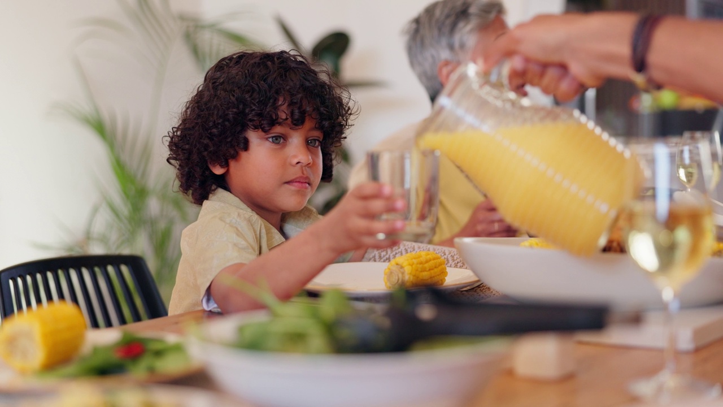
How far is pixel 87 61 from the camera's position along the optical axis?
111 inches

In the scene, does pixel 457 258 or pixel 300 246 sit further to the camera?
pixel 457 258

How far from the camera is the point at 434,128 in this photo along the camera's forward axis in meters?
0.78

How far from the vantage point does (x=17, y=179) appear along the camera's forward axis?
8.44 feet

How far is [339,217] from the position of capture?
853 mm

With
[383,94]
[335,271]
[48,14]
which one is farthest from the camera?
[383,94]

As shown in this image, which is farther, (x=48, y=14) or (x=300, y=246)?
(x=48, y=14)

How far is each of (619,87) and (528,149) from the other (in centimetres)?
439

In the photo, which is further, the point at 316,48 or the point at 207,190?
the point at 316,48

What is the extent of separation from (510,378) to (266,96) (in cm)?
91

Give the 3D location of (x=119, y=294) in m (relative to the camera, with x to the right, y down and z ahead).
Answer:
(-0.93, 0.35, 2.70)

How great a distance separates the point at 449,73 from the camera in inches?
79.0

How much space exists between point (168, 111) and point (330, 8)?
3.29 feet

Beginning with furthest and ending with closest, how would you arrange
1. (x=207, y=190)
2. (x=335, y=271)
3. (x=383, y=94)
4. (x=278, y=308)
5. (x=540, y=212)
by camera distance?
1. (x=383, y=94)
2. (x=207, y=190)
3. (x=335, y=271)
4. (x=540, y=212)
5. (x=278, y=308)

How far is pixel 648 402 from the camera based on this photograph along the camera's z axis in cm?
55

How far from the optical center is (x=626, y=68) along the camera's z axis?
2.62 ft

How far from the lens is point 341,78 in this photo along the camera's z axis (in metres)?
3.33

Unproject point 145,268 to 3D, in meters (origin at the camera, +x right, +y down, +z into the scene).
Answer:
(-0.41, 0.12, 1.33)

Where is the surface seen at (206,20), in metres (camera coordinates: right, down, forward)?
(-0.77, -0.91, 3.49)

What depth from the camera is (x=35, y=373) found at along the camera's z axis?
0.57 m

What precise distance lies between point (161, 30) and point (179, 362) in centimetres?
278

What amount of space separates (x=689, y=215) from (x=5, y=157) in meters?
2.48

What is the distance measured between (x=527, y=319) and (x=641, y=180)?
0.24 meters
